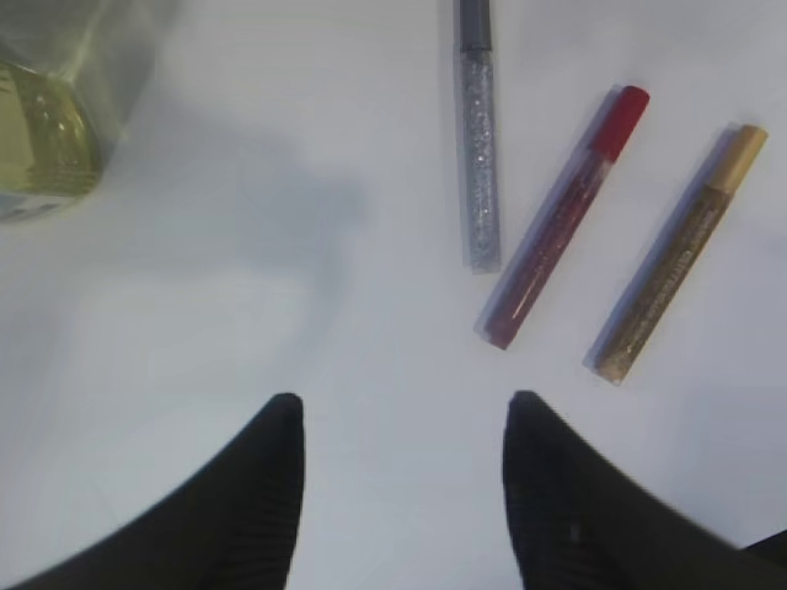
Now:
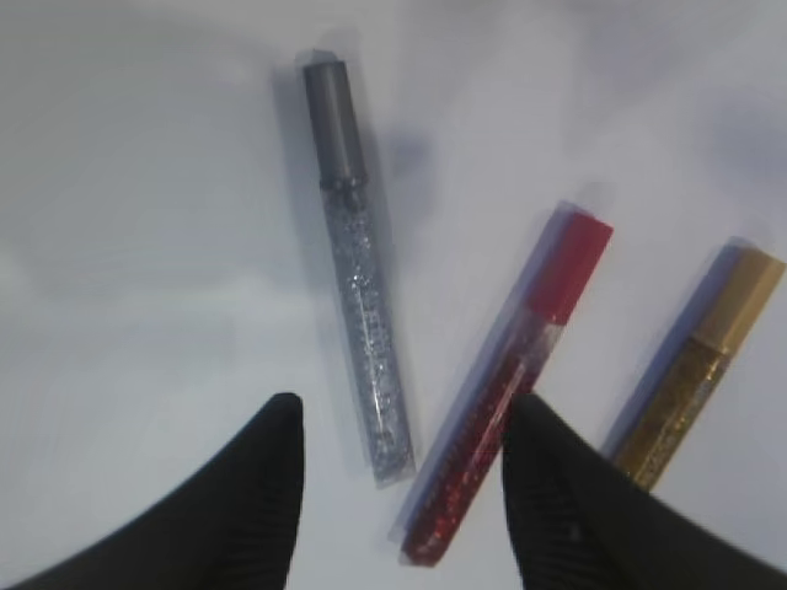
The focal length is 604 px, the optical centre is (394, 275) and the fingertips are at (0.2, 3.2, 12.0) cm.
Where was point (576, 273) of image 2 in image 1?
[625, 123]
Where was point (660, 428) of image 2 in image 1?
[681, 246]
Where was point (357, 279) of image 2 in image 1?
[476, 110]
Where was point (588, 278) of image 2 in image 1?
[632, 129]
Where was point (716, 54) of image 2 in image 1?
out of view
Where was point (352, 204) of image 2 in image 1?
[480, 60]
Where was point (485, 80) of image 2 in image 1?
out of view
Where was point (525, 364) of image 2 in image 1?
[587, 187]
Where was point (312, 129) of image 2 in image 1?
[461, 14]
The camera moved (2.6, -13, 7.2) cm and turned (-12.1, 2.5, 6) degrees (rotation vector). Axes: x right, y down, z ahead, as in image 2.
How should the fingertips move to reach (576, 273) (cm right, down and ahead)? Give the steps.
Same point in image 1: (625, 123)
Lens distortion: small
With the camera's turn undone = (625, 123) rotated by (12.1, -2.5, -6) degrees = (588, -43)
Shift in y = -43 - 273 = -316 px
Pixels from centre = -43 - 275 = -318 px
Depth = (focal length * move down - pixels from centre * move ahead) / shift = (604 * (-13) - (-318) * 7.2) / (-316) = (-7852 - (-2289.6)) / (-316) = -5562.4 / (-316) = 17.6 cm
Right of the camera = (x - centre x) * depth / focal length = (576 - 394) * 17.6 / 604 = 5.3 cm
Down from the camera = (y - centre y) * depth / focal length = (273 - 275) * 17.6 / 604 = -0.1 cm
Offset = (right, down, depth) - fingertips = (5.3, -0.1, 17.6) - (0.2, 3.2, 12.0) = (5.1, -3.3, 5.6) cm
Between the fingers? no
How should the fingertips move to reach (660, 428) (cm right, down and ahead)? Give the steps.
Same point in image 1: (681, 246)
Lens distortion: small
With the camera's turn undone = (681, 246) rotated by (12.1, -2.5, -6) degrees = (648, 87)
Shift in y = 87 - 428 = -341 px
Pixels from centre = 87 - 275 = -188 px
Depth = (focal length * move down - pixels from centre * move ahead) / shift = (604 * (-13) - (-188) * 7.2) / (-341) = (-7852 - (-1353.6)) / (-341) = -6498.4 / (-341) = 19.1 cm
Right of the camera = (x - centre x) * depth / focal length = (660 - 394) * 19.1 / 604 = 8.4 cm
Down from the camera = (y - centre y) * depth / focal length = (428 - 275) * 19.1 / 604 = 4.8 cm
Offset = (right, down, depth) - fingertips = (8.4, 4.8, 19.1) - (0.2, 3.2, 12.0) = (8.2, 1.6, 7.1) cm
Between the fingers? no
